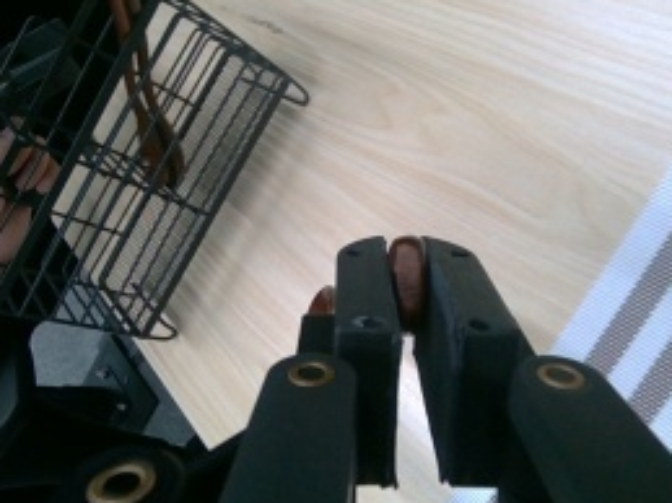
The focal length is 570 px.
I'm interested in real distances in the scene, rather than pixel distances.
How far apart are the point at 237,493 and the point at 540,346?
0.229 meters

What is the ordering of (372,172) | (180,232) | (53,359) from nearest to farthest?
1. (372,172)
2. (180,232)
3. (53,359)

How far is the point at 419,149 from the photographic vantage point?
0.322 m

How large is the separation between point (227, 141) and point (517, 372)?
0.391 m

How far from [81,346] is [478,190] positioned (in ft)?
4.952

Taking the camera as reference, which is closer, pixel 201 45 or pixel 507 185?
pixel 507 185

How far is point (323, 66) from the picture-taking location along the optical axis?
1.270 ft

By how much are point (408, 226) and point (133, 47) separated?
0.567 ft

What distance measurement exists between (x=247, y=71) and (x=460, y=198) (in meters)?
0.225

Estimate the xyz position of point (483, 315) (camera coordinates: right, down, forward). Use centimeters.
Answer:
(2.1, 0.9, 7.9)

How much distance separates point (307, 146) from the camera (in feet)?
1.239

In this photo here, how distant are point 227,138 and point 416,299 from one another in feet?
1.176

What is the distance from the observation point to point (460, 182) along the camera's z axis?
301mm

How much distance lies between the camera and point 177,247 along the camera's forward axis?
1.415ft

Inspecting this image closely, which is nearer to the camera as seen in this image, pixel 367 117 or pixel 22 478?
pixel 367 117

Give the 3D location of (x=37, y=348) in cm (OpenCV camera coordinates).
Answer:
(-82.0, 26.8, 156.2)

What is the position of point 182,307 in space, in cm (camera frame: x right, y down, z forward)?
(-11.2, 4.1, 41.7)

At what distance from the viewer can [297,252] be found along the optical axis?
36.0 cm

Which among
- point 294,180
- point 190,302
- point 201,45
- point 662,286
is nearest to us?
point 662,286

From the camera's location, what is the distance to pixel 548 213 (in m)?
0.268

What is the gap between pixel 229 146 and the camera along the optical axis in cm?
42.9

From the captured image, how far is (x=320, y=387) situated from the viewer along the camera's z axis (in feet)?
0.225

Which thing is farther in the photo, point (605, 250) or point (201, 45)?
point (201, 45)
